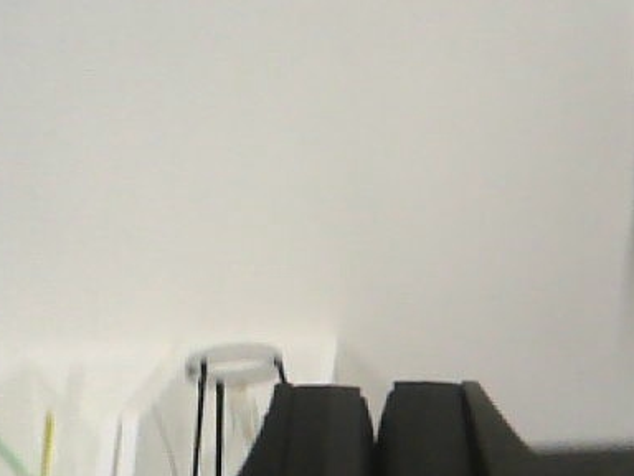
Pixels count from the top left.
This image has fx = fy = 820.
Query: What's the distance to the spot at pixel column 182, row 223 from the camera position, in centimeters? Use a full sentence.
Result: In this image, the depth of the spot at pixel column 182, row 223 is roughly 80.4 cm.
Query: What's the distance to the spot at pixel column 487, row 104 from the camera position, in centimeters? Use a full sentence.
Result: In this image, the depth of the spot at pixel column 487, row 104 is roughly 76.7 cm.
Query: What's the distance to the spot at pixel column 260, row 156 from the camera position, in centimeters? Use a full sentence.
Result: In this image, the depth of the spot at pixel column 260, row 156 is roughly 78.9 cm.
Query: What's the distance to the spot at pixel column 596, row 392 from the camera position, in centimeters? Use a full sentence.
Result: In this image, the depth of the spot at pixel column 596, row 392 is roughly 79.8 cm.
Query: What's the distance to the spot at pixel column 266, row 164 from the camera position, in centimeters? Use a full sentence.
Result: In this image, the depth of the spot at pixel column 266, row 164 is roughly 79.0 cm.
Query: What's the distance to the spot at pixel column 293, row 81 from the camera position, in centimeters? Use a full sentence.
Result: In this image, the depth of the spot at pixel column 293, row 81 is roughly 77.6 cm.
